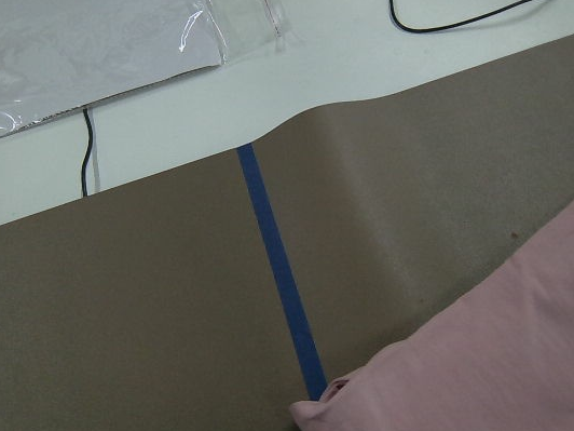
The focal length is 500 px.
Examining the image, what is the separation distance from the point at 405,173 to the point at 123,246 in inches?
6.68

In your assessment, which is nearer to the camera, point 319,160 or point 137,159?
point 319,160

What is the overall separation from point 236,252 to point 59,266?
0.353ft

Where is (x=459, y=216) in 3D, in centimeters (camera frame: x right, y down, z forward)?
(9.3, 0.1, 26.9)

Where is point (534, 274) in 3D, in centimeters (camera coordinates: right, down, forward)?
(12.3, 3.0, 24.6)

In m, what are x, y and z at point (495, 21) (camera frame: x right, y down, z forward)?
(0.200, -0.186, 0.482)

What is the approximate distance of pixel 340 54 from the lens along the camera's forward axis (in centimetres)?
49.3

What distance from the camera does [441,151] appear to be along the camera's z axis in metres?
0.291

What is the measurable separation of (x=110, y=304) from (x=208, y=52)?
32.4 centimetres

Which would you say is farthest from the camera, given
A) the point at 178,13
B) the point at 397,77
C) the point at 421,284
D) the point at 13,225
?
the point at 178,13

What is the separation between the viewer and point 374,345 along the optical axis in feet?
0.794

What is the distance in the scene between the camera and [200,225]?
295 mm

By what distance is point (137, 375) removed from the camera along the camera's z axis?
256 millimetres

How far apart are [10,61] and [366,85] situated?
0.392 m

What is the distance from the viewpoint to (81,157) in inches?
18.97

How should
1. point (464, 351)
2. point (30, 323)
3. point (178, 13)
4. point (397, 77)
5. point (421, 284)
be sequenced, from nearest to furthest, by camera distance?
point (464, 351), point (421, 284), point (30, 323), point (397, 77), point (178, 13)

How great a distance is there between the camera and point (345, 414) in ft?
0.748

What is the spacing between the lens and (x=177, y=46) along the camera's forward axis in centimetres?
53.2

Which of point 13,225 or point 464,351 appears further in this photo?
point 13,225

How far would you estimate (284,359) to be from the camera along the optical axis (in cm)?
24.7

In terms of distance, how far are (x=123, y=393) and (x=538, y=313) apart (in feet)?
0.683

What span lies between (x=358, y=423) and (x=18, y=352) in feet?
0.613
